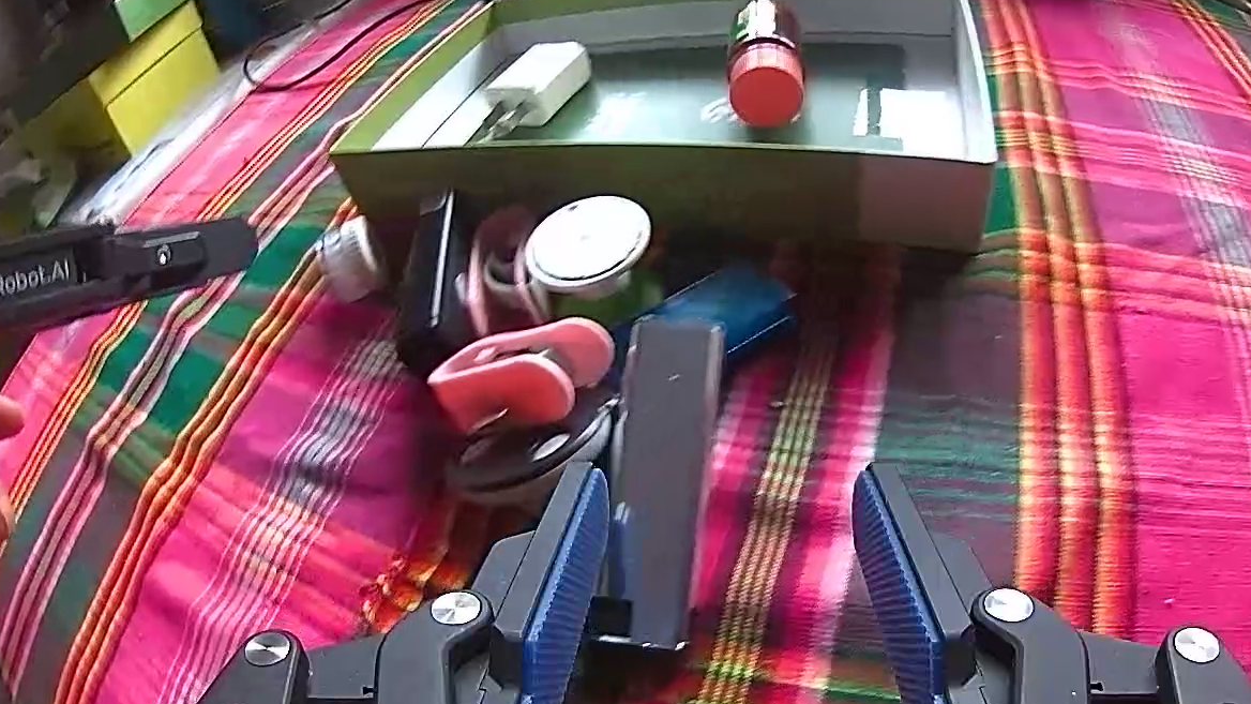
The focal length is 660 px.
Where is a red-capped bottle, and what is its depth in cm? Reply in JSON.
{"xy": [767, 74], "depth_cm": 22.6}
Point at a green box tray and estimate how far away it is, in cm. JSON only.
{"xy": [665, 181], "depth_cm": 19.7}
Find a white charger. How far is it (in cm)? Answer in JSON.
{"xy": [537, 85], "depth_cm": 26.1}
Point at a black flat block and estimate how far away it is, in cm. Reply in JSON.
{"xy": [665, 444], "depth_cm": 14.1}
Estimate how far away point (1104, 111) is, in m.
0.240
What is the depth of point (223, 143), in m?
0.358
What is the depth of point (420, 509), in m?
0.155
